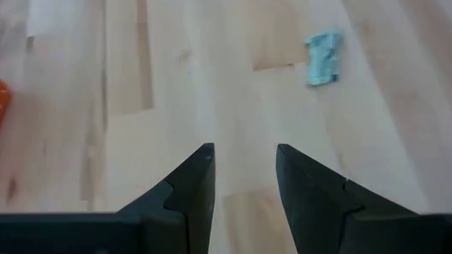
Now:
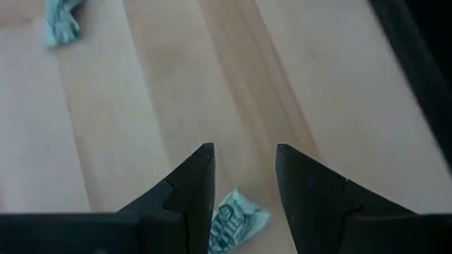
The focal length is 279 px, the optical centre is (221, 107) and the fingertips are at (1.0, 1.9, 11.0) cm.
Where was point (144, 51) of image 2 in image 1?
[387, 93]
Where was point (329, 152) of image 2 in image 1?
out of view
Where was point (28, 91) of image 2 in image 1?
[296, 116]
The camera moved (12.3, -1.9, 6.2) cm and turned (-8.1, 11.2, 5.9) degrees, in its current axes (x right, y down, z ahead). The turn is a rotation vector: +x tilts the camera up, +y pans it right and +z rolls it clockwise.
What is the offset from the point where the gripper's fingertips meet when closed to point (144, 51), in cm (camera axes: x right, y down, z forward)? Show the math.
Same point in image 1: (387, 93)
Lens distortion: small
Without the rotation = (387, 93) rotated by (8.1, -11.2, -5.9) degrees = (319, 43)
Disparity in x = 319 − 144 = 175 px
Pixels from centre = 319 − 221 = 98 px
Depth = (focal length × move right − pixels from centre × move ahead) / disparity = (279 × 12.3 − 98 × 6.2) / 175 = (3431.7 − 607.6) / 175 = 2824.1 / 175 = 16.1 cm
Right of the camera = (x − centre x) × depth / focal length = (144 − 221) × 16.1 / 279 = -4.4 cm
Down from the camera = (y − centre y) × depth / focal length = (51 − 107) × 16.1 / 279 = -3.2 cm
From the fingertips = (right, down, depth) − fingertips = (-4.4, -3.2, 16.1) − (1.0, 1.9, 11.0) = (-5.4, -5.1, 5.1) cm
If I closed now, would that point be between the fingertips? no
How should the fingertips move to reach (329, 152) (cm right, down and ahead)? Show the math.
Same point in image 1: out of view, so can't triangulate
Depth by eye ≈ 14.8 cm
Right of the camera = (x − centre x) × depth / focal length = (329 − 221) × 14.8 / 279 = 5.7 cm
Down from the camera = (y − centre y) × depth / focal length = (152 − 107) × 14.8 / 279 = 2.4 cm
From the fingertips = (right, down, depth) − fingertips = (5.7, 2.4, 14.8) − (1.0, 1.9, 11.0) = (4.7, 0.5, 3.8) cm
If I closed now, would that point be between the fingertips? no
